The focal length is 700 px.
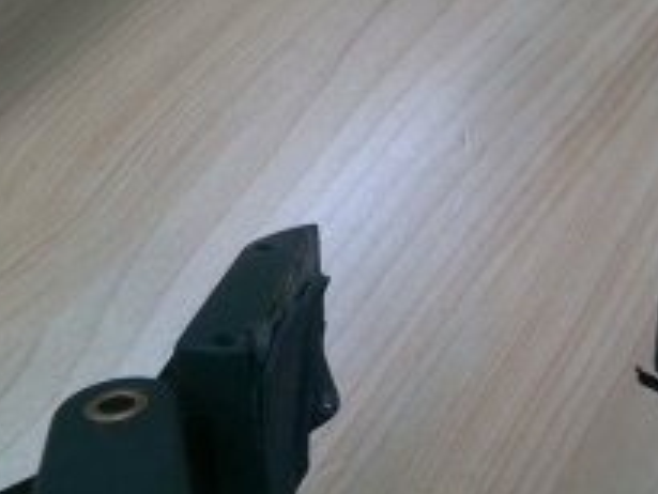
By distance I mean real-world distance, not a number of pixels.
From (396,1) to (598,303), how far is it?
0.370 feet

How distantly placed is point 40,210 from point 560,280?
0.14m

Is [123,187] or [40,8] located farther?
[40,8]

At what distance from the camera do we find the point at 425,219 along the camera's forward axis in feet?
0.62

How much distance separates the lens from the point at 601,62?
215 mm

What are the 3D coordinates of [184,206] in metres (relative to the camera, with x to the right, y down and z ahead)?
(-0.037, -0.010, 0.188)

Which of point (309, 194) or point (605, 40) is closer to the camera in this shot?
point (309, 194)

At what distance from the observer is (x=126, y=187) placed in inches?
7.46

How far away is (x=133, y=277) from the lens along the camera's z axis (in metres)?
0.18

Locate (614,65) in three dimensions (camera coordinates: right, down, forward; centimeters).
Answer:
(9.2, -5.8, 21.5)

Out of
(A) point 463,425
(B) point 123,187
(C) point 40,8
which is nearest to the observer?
(A) point 463,425

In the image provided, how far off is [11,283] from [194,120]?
6.2 centimetres

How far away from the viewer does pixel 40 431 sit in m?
0.16

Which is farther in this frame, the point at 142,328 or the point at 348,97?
the point at 348,97

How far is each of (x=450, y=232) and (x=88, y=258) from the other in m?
0.09

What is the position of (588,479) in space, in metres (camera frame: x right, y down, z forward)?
(0.064, 0.057, 0.162)

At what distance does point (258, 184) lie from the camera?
19.2 cm

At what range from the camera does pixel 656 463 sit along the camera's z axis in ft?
0.54

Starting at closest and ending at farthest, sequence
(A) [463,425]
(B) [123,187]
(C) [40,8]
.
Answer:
(A) [463,425] → (B) [123,187] → (C) [40,8]

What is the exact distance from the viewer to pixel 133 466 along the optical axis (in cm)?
6.4

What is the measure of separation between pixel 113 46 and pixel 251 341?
156mm

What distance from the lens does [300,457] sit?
3.53 inches

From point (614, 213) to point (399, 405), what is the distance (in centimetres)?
8.5
